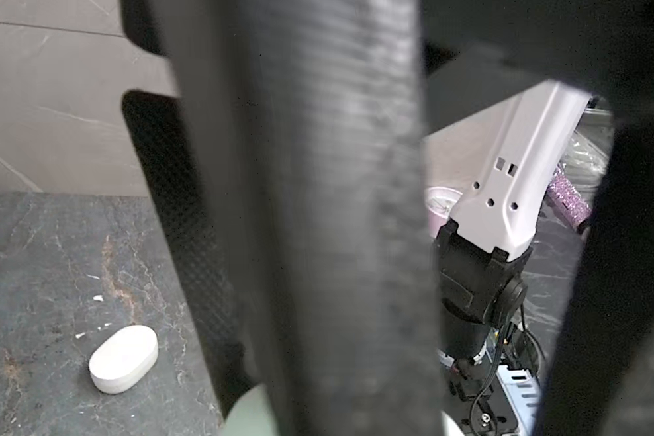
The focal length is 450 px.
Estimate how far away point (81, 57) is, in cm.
55.1
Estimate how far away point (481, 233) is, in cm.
36.4
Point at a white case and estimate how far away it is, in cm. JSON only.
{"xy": [124, 358], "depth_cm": 38.8}
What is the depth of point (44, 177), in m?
0.632
